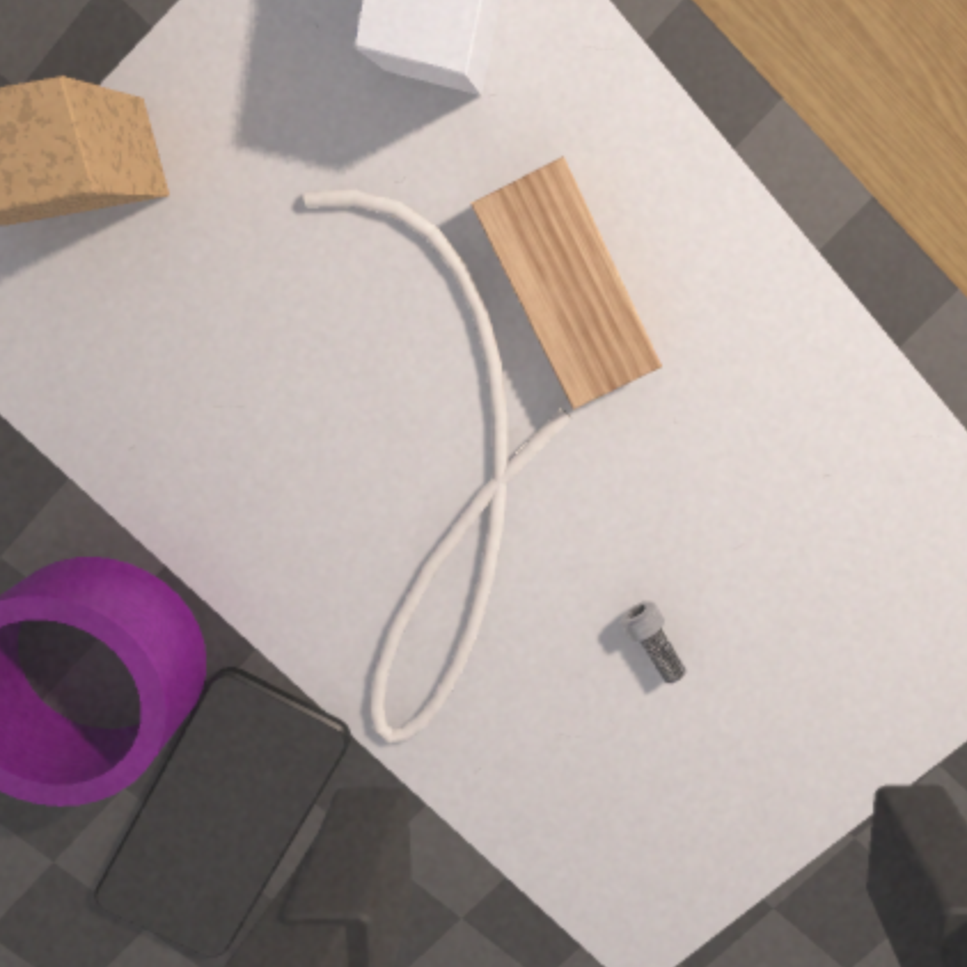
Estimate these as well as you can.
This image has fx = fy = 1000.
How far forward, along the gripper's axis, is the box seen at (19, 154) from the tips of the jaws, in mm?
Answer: around 237 millimeters
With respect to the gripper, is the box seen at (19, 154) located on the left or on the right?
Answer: left
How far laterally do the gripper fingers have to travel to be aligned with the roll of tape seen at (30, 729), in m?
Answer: left: 0.256 meters
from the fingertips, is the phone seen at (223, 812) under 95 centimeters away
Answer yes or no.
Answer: yes
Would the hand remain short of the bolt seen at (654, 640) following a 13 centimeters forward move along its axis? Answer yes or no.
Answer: yes
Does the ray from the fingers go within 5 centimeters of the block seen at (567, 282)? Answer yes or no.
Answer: no
